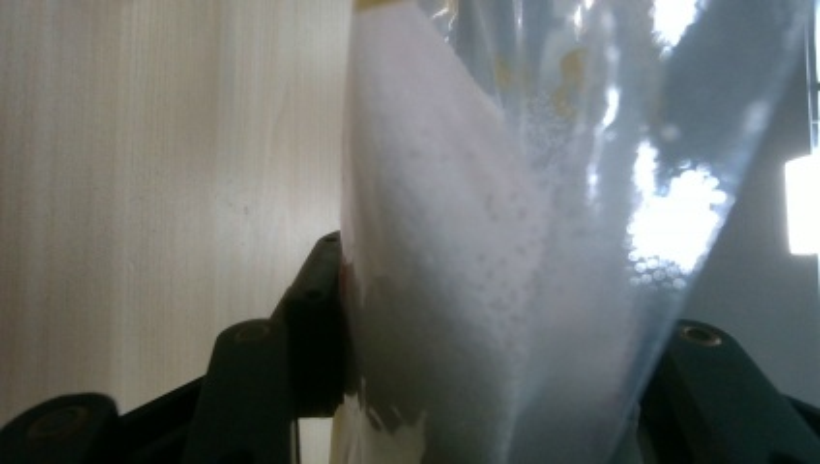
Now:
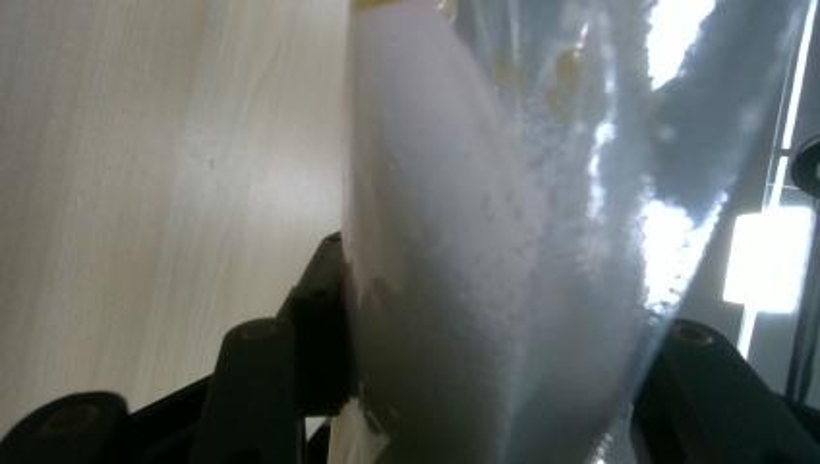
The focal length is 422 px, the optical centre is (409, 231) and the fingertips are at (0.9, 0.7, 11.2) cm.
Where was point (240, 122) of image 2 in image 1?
[265, 166]
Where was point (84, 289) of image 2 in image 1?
[149, 350]
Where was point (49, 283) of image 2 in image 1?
[117, 350]
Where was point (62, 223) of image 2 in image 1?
[120, 290]
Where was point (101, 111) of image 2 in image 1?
[137, 178]
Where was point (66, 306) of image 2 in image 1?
[136, 370]
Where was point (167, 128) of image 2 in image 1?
[199, 184]
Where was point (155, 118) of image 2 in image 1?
[187, 176]
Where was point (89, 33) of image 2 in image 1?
[116, 107]
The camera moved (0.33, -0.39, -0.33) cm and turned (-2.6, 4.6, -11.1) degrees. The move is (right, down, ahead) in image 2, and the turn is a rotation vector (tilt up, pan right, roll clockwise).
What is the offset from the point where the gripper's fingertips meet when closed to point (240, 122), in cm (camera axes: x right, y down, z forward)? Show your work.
Same point in image 1: (265, 166)
Lens distortion: small
With the camera's turn undone = (265, 166) rotated by (2.6, -4.6, 11.1) degrees = (243, 113)
Shift in y = 113 - 122 = -9 px, too small to triangulate
Estimated depth ≈ 24.2 cm
Right of the camera = (x - centre x) · depth / focal length = (240 - 409) · 24.2 / 422 = -9.7 cm
Down from the camera = (y - centre y) · depth / focal length = (122 - 231) · 24.2 / 422 = -6.3 cm
From the fingertips = (right, down, depth) - fingertips = (-9.7, -6.3, 24.2) - (0.9, 0.7, 11.2) = (-10.6, -7.0, 13.0) cm
Between the fingers? no
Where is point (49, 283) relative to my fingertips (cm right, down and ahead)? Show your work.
Same point in image 1: (117, 350)
Lens distortion: small
With the camera's turn undone = (117, 350) rotated by (2.6, -4.6, 11.1) degrees = (50, 272)
Shift in y = 272 - 283 = -11 px
Pixels from centre = 272 - 231 = 41 px
Depth = (focal length · move down - pixels from centre · move ahead) / shift = (422 · (-0.39) - 41 · (-0.33)) / (-11) = (-164.58 - (-13.53)) / (-11) = -151.05 / (-11) = 13.7 cm
Right of the camera = (x - centre x) · depth / focal length = (49 - 409) · 13.7 / 422 = -11.7 cm
Down from the camera = (y - centre y) · depth / focal length = (283 - 231) · 13.7 / 422 = 1.7 cm
From the fingertips = (right, down, depth) - fingertips = (-11.7, 1.7, 13.7) - (0.9, 0.7, 11.2) = (-12.6, 1.0, 2.5) cm
Between the fingers? no
